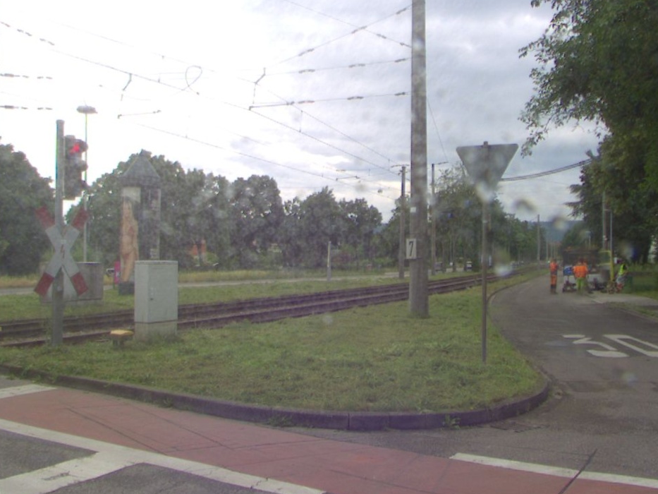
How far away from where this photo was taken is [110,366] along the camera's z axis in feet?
29.1

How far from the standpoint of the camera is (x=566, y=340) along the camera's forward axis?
14.7m

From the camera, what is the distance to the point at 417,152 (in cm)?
1806

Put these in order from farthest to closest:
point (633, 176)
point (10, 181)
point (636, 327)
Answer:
point (10, 181), point (633, 176), point (636, 327)

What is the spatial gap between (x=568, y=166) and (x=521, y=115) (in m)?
26.0

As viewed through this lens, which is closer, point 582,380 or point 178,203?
point 582,380

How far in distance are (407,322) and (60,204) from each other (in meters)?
52.9

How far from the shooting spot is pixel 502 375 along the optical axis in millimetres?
8783

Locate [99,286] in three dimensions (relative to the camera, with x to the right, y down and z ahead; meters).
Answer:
(-7.26, 1.19, 21.58)

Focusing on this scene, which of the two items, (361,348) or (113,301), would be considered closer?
(361,348)

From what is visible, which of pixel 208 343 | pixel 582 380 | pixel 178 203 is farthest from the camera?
pixel 178 203

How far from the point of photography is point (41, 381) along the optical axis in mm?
8640

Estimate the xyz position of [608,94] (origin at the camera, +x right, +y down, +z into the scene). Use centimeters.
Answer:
(952, -501, 2406)

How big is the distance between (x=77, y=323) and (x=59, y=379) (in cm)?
857

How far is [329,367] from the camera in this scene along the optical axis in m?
8.88

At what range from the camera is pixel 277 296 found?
30.5 m

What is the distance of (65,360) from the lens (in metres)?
9.31

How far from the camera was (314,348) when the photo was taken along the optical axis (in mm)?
10929

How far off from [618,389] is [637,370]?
73.6 inches

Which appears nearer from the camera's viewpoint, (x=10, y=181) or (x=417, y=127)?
(x=417, y=127)

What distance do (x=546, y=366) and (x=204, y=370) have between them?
5.66 meters

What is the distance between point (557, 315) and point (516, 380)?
14059mm

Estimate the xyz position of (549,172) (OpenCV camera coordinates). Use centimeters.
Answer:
(1629, -527, 5194)
